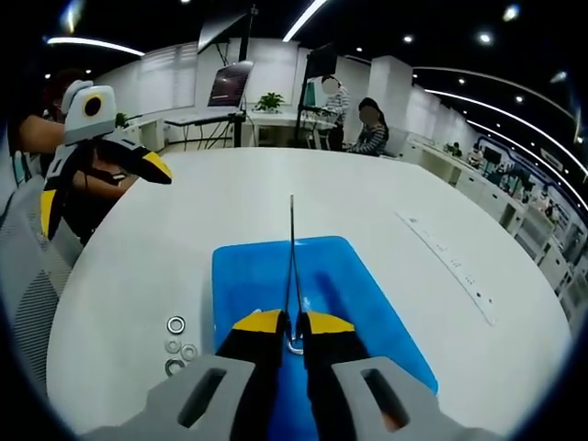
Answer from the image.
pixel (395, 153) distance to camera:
187.8 cm
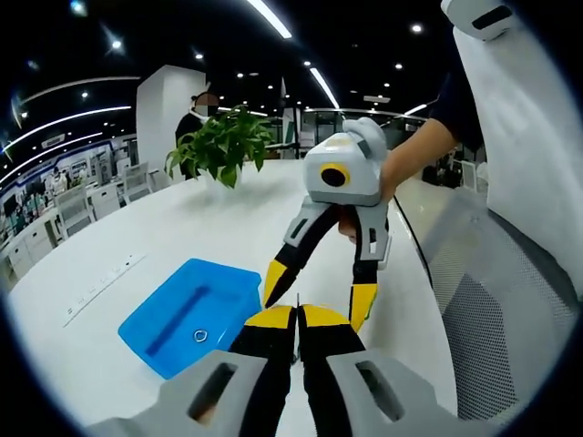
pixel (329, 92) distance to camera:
441.6 cm
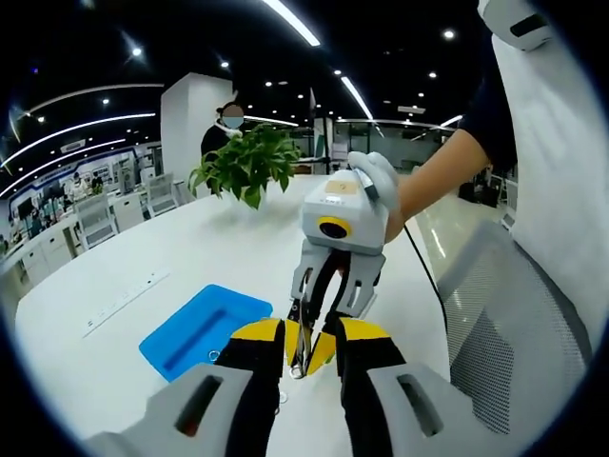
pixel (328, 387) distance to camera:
18.1 cm
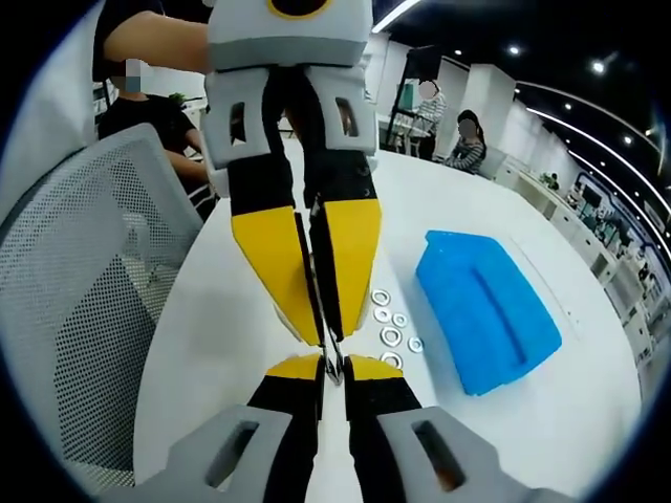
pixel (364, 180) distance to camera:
7.8 cm
